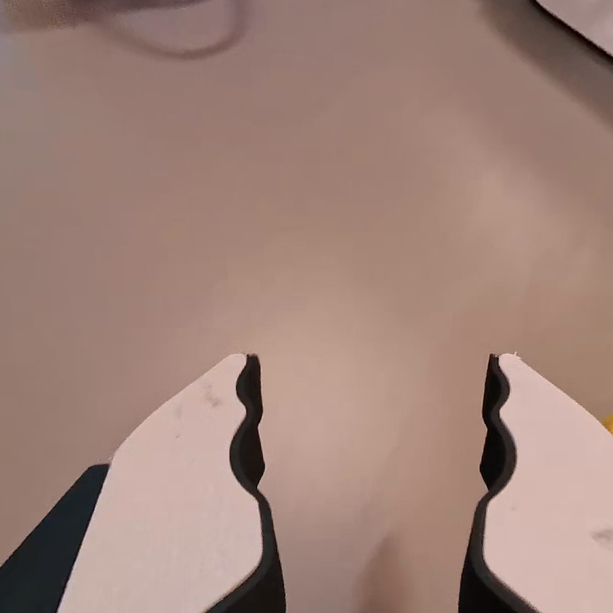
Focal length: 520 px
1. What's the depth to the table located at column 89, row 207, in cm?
I'd say 27.2 centimetres.
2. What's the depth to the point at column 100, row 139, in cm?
I'd say 29.5 centimetres.
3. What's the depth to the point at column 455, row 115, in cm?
I'd say 34.1 centimetres.
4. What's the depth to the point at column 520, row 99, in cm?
I'd say 35.8 centimetres.
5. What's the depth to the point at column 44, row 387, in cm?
I'd say 22.2 centimetres.
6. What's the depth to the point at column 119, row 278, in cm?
I'd say 25.3 centimetres.
